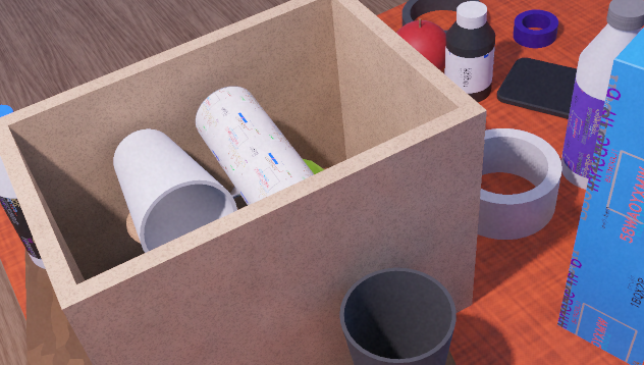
**Please compare point [631, 98] and point [499, 30] and say which is nearer to the camera.**
point [631, 98]

**Depth check: which is nearer the camera, the cup seen at [159, 174] or the bottle seen at [471, 50]?**
cup

**What distance separates the cup seen at [159, 174] from point [123, 348]? (in inches) Just the number.**
5.0

**Estimate the distance between the camera and the can seen at [249, 144]. (in inches) Just the number.**
23.3

**Taking depth into account, what's the distance between the can seen at [249, 144] and the bottle seen at [471, 50]? (in inches) Just the number.**
13.2

**Camera-to-point [571, 86] range? (in inches) Just the number.**
34.5

**Q: distance between point [631, 98] and point [571, 86]? (in inches) Just the number.**
15.6

